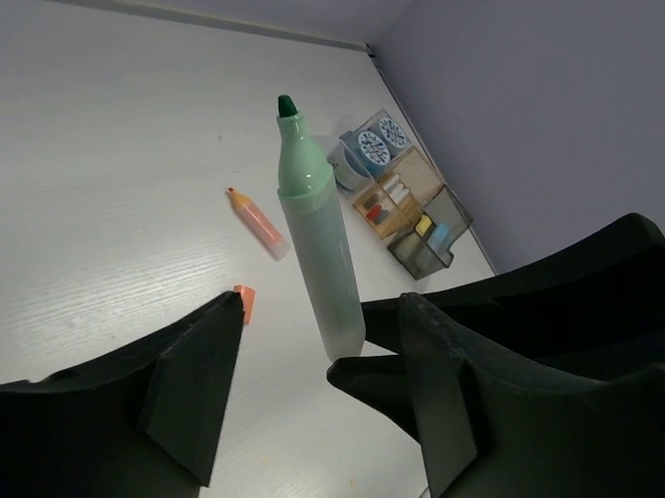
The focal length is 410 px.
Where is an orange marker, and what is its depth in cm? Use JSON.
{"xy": [245, 208], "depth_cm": 48.3}
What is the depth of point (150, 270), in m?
0.395
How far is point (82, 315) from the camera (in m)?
0.343
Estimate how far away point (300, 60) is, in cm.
70.1
